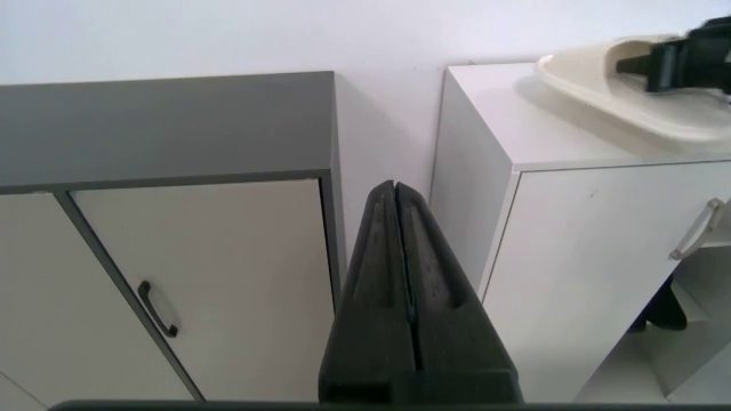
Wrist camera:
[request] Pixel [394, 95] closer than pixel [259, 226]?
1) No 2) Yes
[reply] 1) No
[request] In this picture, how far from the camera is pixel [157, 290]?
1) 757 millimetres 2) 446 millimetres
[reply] 2) 446 millimetres
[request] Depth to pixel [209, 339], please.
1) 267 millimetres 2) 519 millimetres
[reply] 2) 519 millimetres
